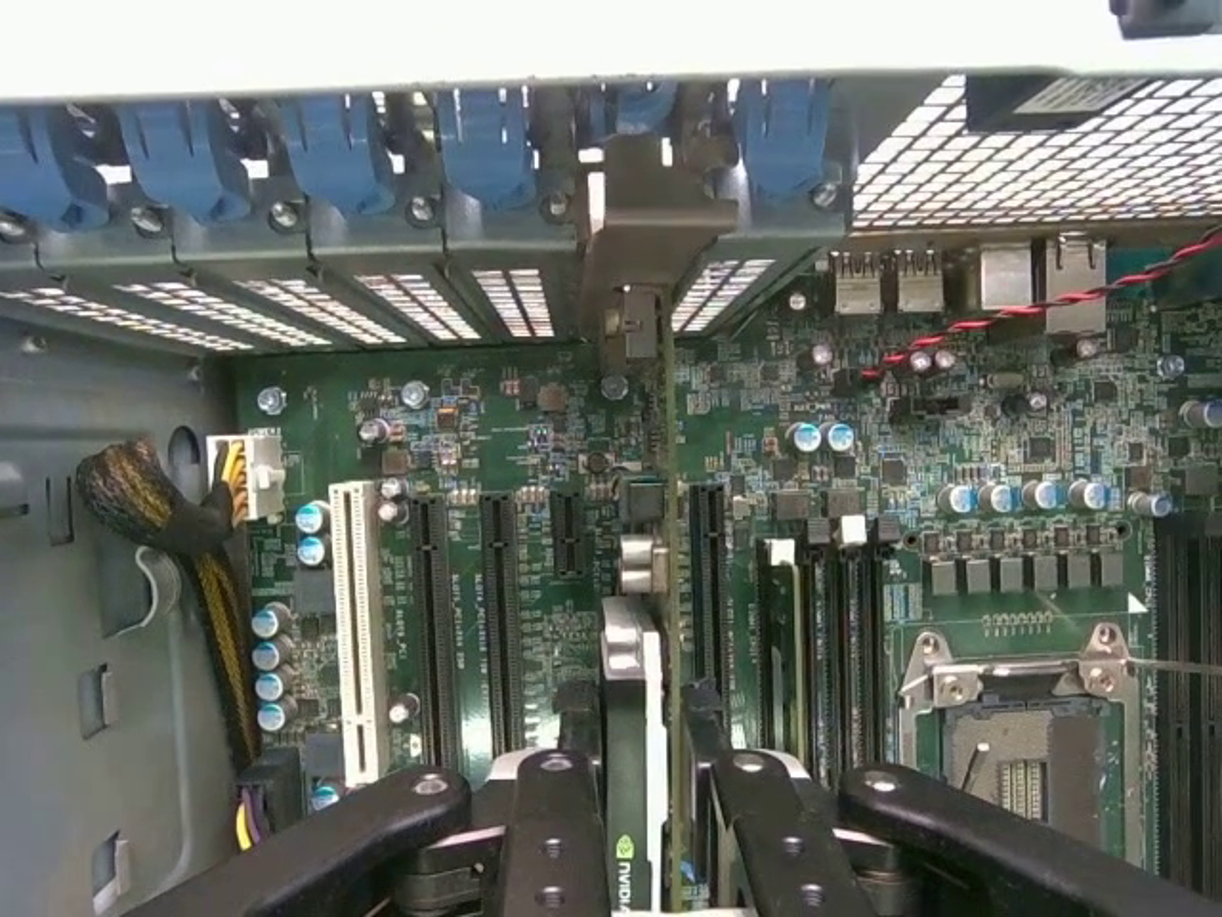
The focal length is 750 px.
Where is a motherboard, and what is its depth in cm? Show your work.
Pixel: (913, 558)
Edges: (250, 533), (1158, 577)
Span in pixels = √((1158 − 250)² + (577 − 533)²) = 909 px
True span ≈ 27.5 cm
Distance from the camera = focal length × true span ÷ span in pixels = 750 × 27.5 ÷ 909 = 22.7 cm
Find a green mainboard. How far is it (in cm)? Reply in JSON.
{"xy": [1114, 430], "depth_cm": 22.8}
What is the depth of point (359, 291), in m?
0.137
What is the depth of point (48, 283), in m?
0.119
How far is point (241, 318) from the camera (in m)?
0.160
